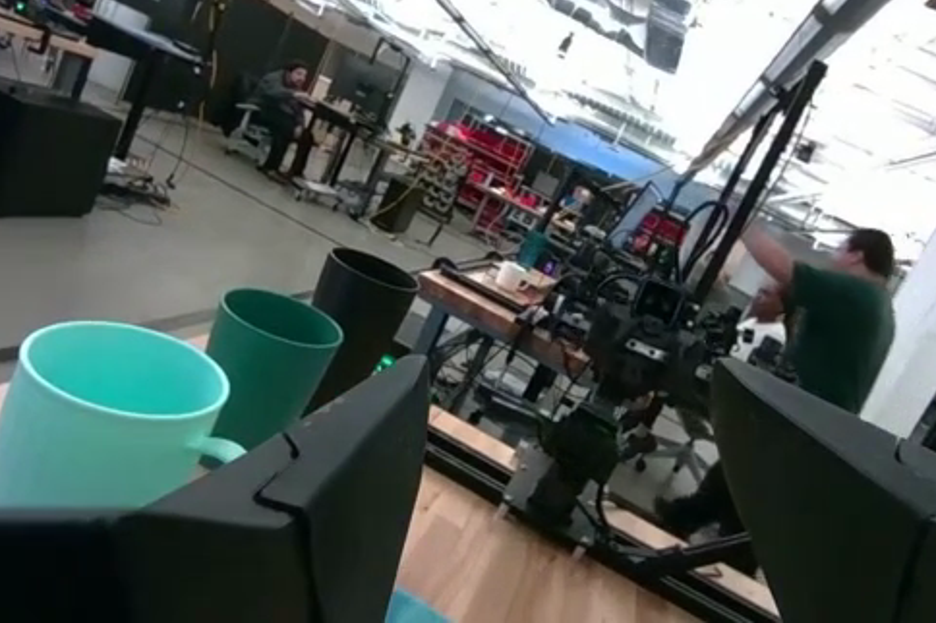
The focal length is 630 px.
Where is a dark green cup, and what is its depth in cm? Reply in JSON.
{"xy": [273, 343], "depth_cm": 36.3}
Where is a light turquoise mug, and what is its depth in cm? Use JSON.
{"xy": [118, 391], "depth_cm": 31.4}
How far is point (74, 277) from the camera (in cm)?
273.1
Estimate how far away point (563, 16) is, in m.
5.433
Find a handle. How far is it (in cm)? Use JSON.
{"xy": [204, 445], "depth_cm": 28.0}
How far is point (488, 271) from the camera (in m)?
2.363
